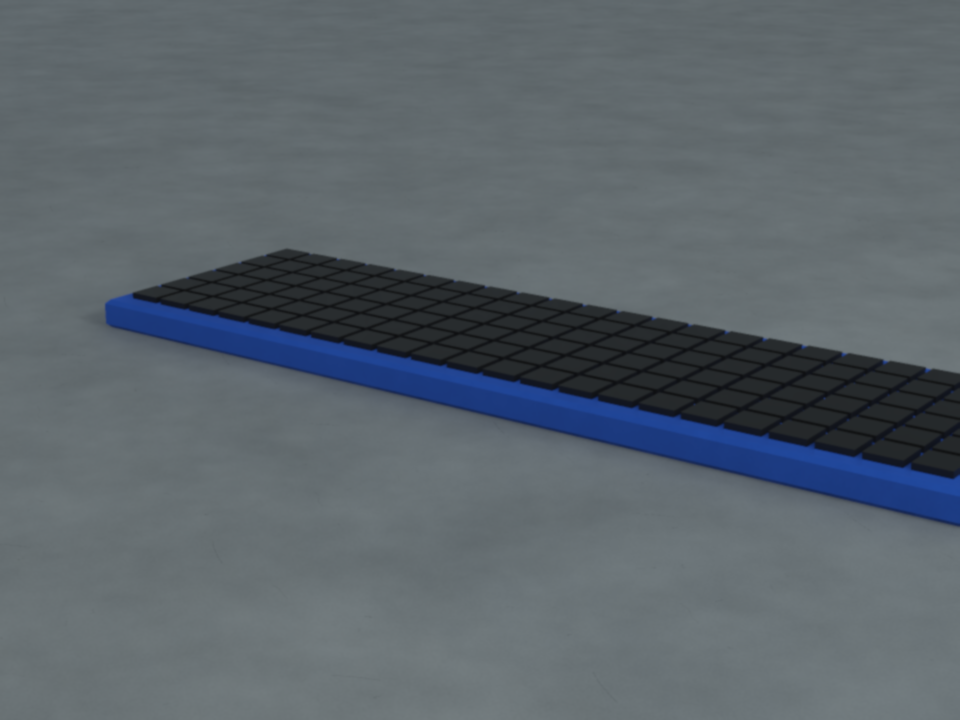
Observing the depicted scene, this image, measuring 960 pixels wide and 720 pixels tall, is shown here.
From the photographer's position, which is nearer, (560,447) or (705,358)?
(560,447)

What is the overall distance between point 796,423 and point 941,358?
0.167 meters

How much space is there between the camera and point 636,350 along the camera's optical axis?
0.779 m

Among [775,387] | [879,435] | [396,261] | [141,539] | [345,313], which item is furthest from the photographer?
[396,261]

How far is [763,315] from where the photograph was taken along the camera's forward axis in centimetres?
89.4

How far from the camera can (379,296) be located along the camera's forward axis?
86.4 cm

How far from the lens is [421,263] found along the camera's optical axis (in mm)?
995

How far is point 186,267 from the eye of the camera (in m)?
0.987

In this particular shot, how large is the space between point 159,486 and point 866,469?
0.259m

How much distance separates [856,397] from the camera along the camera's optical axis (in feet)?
2.354

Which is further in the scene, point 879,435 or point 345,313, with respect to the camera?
point 345,313

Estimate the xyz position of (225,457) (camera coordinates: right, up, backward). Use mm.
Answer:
(-99, -38, -701)

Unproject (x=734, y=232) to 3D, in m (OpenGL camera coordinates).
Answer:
(0.151, 0.075, -1.066)

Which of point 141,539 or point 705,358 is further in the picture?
point 705,358

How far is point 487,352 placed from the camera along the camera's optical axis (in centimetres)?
77.6

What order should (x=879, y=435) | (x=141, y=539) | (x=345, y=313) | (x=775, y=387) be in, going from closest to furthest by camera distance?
(x=141, y=539) → (x=879, y=435) → (x=775, y=387) → (x=345, y=313)

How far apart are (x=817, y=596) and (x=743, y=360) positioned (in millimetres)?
203

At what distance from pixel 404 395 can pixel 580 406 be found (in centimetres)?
9.1

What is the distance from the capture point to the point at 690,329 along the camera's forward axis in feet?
2.656

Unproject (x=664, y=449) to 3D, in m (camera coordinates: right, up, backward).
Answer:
(0.071, -0.035, -0.697)

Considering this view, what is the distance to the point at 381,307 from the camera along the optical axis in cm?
84.5

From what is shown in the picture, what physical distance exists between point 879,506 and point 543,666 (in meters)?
0.176

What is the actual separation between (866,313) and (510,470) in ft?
0.935
